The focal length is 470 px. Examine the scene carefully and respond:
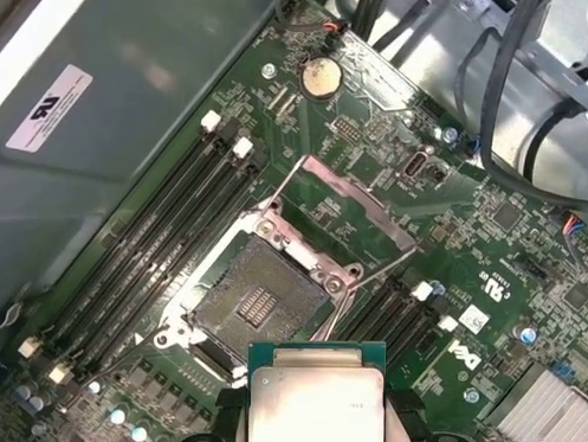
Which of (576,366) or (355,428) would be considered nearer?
(355,428)

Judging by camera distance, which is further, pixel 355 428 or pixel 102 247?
pixel 102 247

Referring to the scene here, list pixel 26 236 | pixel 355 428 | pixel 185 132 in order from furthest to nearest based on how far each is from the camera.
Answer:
pixel 185 132
pixel 26 236
pixel 355 428

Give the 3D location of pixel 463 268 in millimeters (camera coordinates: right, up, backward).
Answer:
(92, -26, -253)

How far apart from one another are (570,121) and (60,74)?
0.260 metres

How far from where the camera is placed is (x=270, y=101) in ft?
0.819

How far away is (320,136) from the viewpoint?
0.250 m

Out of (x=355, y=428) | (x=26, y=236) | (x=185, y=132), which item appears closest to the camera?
(x=355, y=428)

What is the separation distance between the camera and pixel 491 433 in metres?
0.256

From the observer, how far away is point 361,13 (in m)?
0.258

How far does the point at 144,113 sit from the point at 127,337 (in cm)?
12.4

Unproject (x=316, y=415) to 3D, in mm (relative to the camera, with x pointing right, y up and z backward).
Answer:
(7, -60, -142)

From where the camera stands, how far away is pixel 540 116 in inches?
10.45

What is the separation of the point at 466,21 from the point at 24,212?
0.796 feet

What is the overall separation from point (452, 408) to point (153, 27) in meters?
0.237

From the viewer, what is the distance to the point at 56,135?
152 mm

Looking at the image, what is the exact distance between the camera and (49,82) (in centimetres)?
12.9

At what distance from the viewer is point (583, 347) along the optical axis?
0.837 ft

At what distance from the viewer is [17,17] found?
10.0 centimetres

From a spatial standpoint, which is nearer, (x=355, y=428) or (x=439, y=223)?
(x=355, y=428)

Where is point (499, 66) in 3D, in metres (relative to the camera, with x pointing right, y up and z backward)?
(0.083, 0.062, -0.188)

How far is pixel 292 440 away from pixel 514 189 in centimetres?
17.5

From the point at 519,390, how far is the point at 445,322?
0.062m
